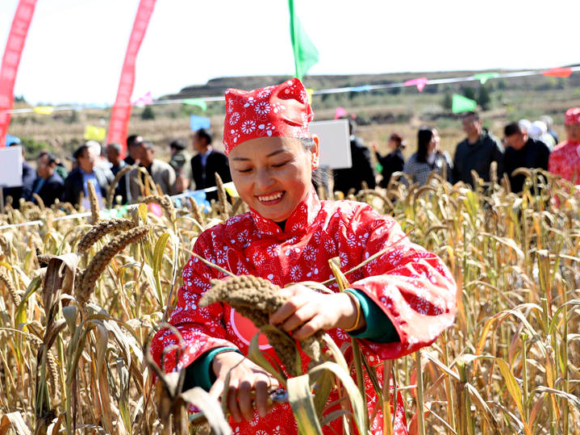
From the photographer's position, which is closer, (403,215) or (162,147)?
(403,215)

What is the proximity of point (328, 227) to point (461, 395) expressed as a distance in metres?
0.35

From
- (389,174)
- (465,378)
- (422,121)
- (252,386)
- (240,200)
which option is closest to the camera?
(252,386)

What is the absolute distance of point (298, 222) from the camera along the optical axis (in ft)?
3.84

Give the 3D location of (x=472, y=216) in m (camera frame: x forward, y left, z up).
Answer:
(2.61, -0.69, 0.00)

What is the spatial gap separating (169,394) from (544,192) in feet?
15.3

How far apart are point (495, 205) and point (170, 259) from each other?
73.0 inches

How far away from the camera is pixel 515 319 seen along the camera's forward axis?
237 cm

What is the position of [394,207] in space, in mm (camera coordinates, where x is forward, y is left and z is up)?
(3535, -537, 54)

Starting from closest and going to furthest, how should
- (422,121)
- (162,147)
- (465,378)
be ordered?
(465,378) < (162,147) < (422,121)

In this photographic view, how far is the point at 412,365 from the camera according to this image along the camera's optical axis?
2.00 m

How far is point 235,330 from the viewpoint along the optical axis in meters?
1.08

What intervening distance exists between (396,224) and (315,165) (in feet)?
0.71

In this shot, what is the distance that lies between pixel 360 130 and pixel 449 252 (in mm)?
33070

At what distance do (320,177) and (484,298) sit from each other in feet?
4.53

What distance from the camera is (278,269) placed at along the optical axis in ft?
3.73

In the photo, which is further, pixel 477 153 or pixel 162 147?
pixel 162 147

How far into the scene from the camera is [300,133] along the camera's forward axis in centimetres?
115

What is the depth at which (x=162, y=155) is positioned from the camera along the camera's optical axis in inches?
1148

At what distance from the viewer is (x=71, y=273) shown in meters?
0.96

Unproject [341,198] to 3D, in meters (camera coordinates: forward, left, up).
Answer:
(4.26, -0.32, 0.12)

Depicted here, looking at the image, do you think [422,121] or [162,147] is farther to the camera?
[422,121]

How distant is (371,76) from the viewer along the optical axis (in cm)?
4513
